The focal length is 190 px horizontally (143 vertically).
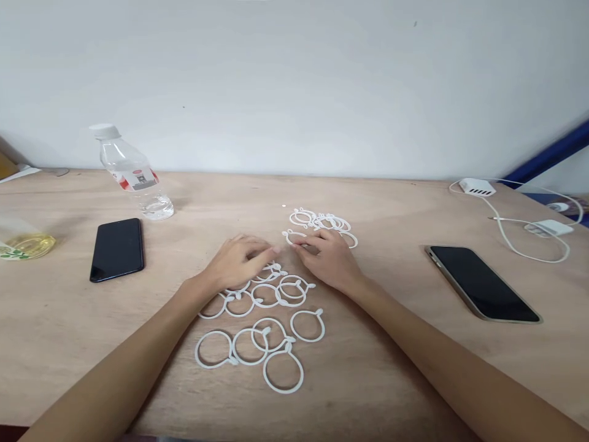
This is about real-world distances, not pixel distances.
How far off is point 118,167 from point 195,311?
297 millimetres

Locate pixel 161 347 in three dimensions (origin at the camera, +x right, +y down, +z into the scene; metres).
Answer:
(-0.138, 0.175, 0.175)

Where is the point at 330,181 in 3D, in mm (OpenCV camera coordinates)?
(98, -153, 590)

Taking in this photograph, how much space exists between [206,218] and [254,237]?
15.2cm

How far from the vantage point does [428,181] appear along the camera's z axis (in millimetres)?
657

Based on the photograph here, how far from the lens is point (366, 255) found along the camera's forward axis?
0.378 m

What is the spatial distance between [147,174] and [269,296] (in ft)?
1.072

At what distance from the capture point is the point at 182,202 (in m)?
0.412

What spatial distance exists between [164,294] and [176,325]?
0.087m

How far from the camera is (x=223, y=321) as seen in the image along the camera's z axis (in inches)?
9.42

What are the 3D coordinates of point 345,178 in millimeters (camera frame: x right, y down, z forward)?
(144, -168, 613)

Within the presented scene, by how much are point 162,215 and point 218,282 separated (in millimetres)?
267

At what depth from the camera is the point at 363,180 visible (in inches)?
24.16

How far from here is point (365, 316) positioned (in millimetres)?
286

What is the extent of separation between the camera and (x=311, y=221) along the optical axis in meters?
0.417

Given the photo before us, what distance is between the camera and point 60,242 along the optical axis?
27.2 centimetres

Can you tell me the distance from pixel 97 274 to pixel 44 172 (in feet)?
1.527

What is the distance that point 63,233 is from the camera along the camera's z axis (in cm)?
28.8
